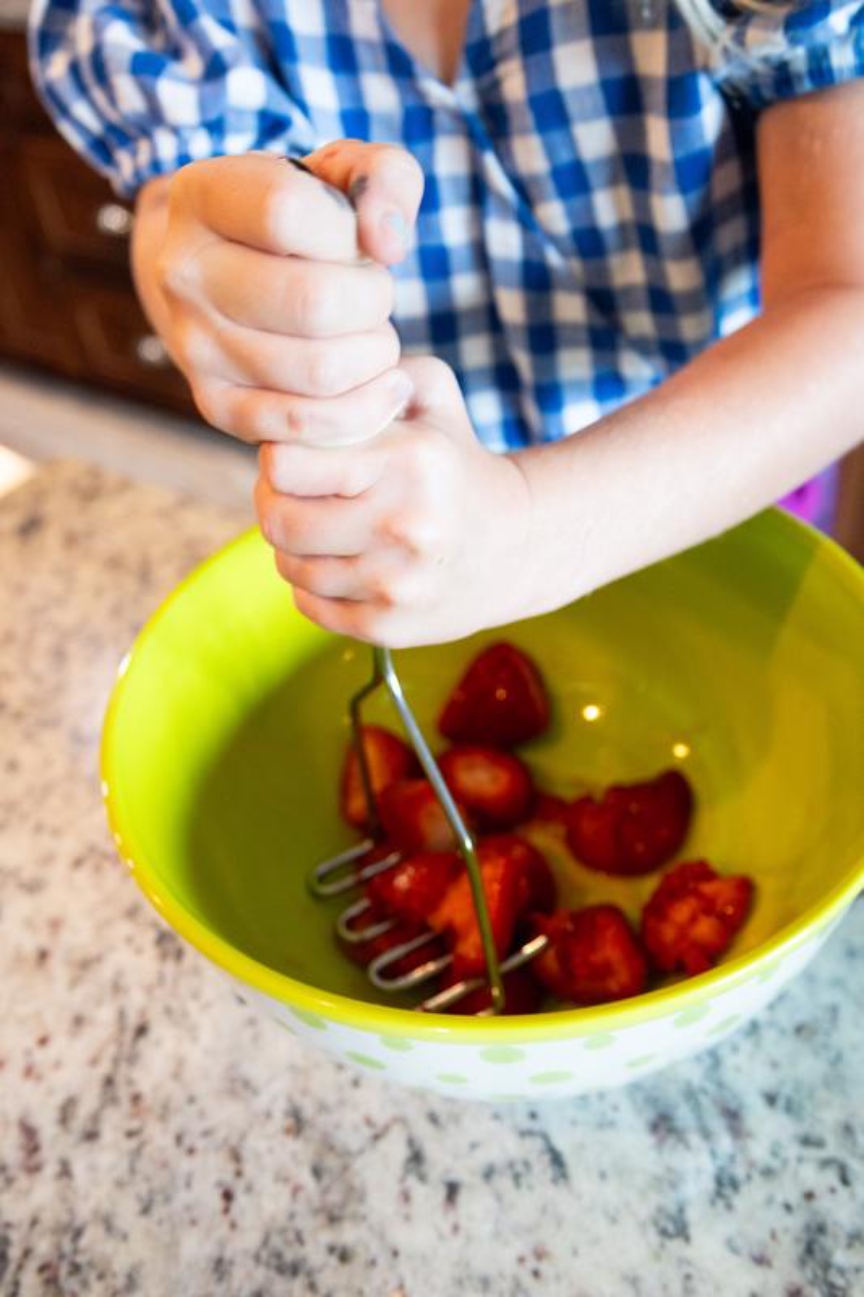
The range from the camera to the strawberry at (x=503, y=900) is 47 cm.
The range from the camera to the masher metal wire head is 50 cm.
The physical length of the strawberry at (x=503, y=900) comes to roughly 4 cm.
